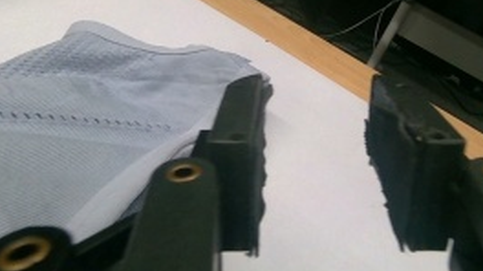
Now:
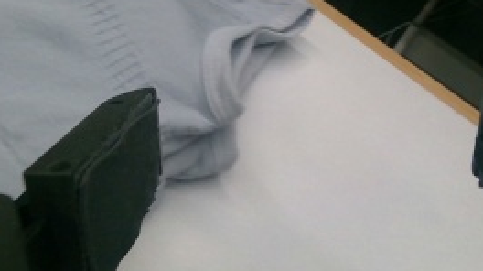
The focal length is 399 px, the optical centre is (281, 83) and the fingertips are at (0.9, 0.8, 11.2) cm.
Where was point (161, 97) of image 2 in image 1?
out of view
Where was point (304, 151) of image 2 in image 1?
out of view
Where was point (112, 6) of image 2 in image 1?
out of view
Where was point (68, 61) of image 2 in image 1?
out of view
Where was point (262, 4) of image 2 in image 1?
[190, 86]
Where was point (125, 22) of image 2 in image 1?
out of view
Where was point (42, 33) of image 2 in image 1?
out of view
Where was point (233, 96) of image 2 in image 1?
out of view
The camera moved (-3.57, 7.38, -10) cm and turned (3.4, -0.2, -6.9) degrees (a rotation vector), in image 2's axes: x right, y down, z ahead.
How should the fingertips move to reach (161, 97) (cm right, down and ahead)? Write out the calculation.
Match in image 1: out of view, so can't triangulate
Depth ≈ 17.1 cm
Right of the camera = (x − centre x) × depth / focal length = (161 − 281) × 17.1 / 399 = -5.1 cm
Down from the camera = (y − centre y) × depth / focal length = (97 − 83) × 17.1 / 399 = 0.6 cm
Offset = (right, down, depth) − fingertips = (-5.1, 0.6, 17.1) − (0.9, 0.8, 11.2) = (-6.0, -0.2, 5.9) cm
Between the fingers? no
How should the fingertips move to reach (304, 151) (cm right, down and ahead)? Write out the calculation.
Match in image 1: out of view, so can't triangulate
Depth ≈ 24.7 cm
Right of the camera = (x − centre x) × depth / focal length = (304 − 281) × 24.7 / 399 = 1.4 cm
Down from the camera = (y − centre y) × depth / focal length = (151 − 83) × 24.7 / 399 = 4.2 cm
Offset = (right, down, depth) − fingertips = (1.4, 4.2, 24.7) − (0.9, 0.8, 11.2) = (0.5, 3.4, 13.5) cm
Between the fingers? no
